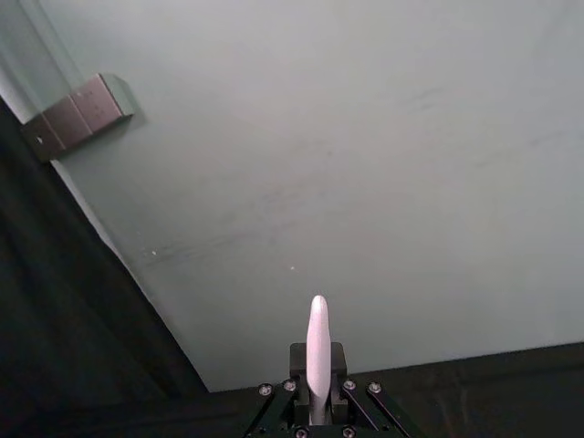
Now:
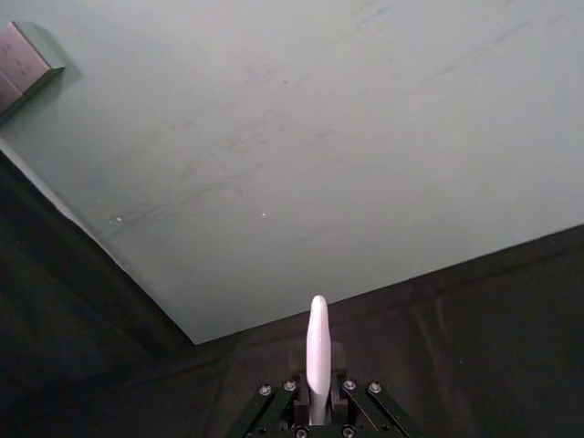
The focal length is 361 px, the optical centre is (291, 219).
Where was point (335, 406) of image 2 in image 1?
on the gripper
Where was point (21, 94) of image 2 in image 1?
[91, 133]
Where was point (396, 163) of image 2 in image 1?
[426, 239]
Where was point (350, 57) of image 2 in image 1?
[394, 138]
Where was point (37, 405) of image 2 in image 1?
[50, 427]
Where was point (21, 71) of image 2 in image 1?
[96, 114]
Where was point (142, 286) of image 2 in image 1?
[163, 319]
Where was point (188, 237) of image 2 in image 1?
[215, 279]
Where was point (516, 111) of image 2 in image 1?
[547, 207]
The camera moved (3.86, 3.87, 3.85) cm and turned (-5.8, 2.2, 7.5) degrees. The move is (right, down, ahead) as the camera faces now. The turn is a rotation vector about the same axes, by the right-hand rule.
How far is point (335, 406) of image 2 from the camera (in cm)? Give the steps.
Match in image 1: it moves with the camera, so can't triangulate
Depth by eye: about 13.2 cm
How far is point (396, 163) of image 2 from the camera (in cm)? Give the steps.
Match in image 1: (426, 239)
Lens distortion: small
Without the rotation = (426, 239) rotated by (5.8, -2.2, -7.5) degrees = (410, 186)
Disparity in y = 186 - 163 = 23 px
Pixels from centre = 186 - 219 = -33 px
Depth = (focal length * move down - pixels from centre * move ahead) / disparity = (361 * 3.87 - (-33) * 3.85) / 23 = (1397.07 - (-127.05)) / 23 = 1524.12 / 23 = 66.3 cm
